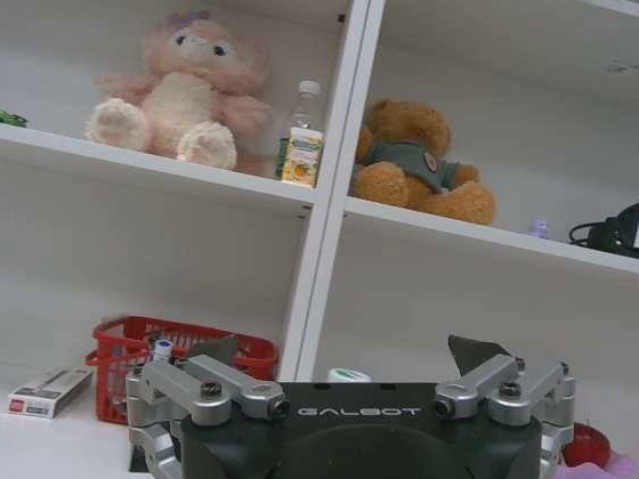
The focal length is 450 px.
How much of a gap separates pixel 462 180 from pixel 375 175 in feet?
0.70

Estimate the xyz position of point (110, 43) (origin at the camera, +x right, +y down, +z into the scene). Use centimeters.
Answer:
(-35.6, -33.4, 76.1)

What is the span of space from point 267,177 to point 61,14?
0.46m

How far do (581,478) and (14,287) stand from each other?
35.71 inches

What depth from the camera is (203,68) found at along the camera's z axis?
25.83 inches

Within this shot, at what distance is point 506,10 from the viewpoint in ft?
2.12

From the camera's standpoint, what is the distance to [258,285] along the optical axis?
2.530 feet

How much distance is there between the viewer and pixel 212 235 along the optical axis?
766mm

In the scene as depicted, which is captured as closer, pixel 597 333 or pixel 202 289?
pixel 202 289

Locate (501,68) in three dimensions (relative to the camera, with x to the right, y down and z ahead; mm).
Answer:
(331, -310, 807)

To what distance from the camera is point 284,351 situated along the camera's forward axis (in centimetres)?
53.8

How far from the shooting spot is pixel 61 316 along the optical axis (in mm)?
736

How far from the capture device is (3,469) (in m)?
0.43

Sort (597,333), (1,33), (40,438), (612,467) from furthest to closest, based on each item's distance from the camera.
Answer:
(597,333) → (1,33) → (612,467) → (40,438)

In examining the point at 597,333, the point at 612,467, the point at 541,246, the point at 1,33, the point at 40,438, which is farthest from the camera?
the point at 597,333

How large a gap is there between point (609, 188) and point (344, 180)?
604 millimetres

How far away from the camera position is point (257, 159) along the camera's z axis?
2.391 feet

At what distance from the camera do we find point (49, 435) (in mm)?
519

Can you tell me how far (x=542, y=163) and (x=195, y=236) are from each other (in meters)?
0.65

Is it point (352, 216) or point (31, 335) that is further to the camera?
point (31, 335)

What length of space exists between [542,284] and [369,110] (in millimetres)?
453

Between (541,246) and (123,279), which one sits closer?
(541,246)

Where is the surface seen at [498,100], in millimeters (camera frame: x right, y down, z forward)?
(332, -258, 826)
